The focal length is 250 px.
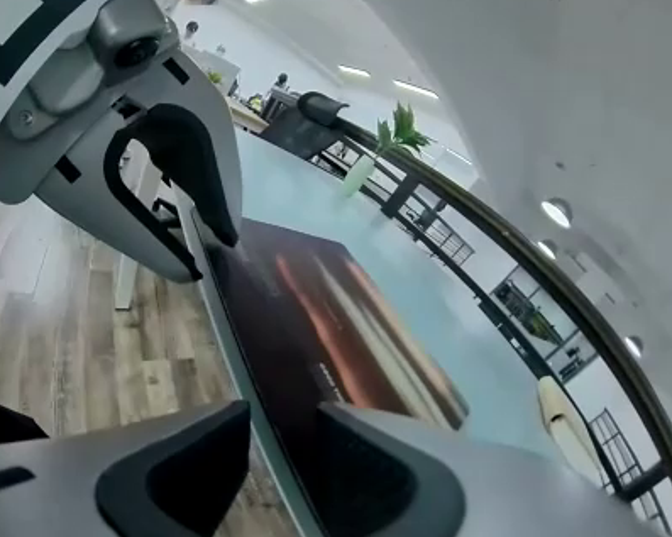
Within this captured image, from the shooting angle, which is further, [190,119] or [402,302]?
[402,302]

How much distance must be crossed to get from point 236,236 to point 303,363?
0.087m

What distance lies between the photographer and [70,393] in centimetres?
44.1

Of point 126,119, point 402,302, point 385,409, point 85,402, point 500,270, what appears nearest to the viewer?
point 126,119

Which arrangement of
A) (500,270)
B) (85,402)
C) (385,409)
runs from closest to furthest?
(385,409), (85,402), (500,270)

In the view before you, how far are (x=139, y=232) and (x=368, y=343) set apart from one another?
16.4 centimetres

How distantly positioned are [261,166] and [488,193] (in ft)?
20.332

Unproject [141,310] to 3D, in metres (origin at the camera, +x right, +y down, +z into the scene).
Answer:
(-0.768, 0.168, 0.825)

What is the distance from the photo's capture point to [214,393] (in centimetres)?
80.2

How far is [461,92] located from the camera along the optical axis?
2.853m

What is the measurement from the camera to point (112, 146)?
0.252 ft

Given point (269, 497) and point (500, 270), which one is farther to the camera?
point (500, 270)

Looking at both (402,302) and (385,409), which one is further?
(402,302)

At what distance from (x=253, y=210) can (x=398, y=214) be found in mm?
899

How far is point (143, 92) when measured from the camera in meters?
0.079

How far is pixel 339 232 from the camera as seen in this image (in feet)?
1.235

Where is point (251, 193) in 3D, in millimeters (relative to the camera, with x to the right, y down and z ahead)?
(-98, -90, 285)

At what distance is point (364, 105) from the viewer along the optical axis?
5.961m

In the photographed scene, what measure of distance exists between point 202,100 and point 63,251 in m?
1.249

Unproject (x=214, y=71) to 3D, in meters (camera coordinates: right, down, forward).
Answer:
(-0.740, -1.320, 1.330)

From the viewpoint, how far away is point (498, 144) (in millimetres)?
3851

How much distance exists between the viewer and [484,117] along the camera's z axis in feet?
10.830

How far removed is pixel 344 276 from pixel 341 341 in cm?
9.5
